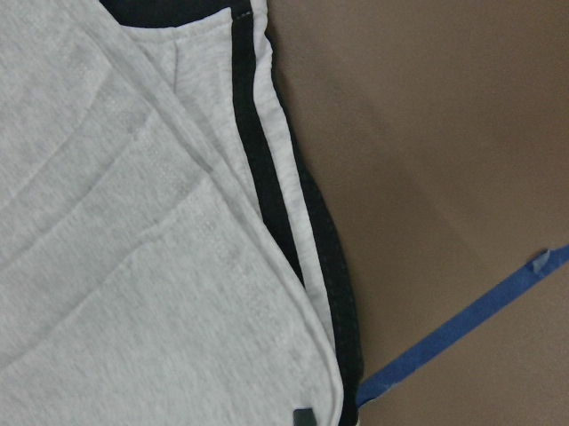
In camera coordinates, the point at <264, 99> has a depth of 7.8 inches.
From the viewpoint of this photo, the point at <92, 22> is 8.1 inches away.
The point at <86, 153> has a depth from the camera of 8.2 inches.
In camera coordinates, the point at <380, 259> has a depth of 7.6 inches.
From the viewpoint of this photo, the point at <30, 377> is 8.5 inches away.
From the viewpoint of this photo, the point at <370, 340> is 7.7 inches away.
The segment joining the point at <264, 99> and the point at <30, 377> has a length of 7.5 inches.
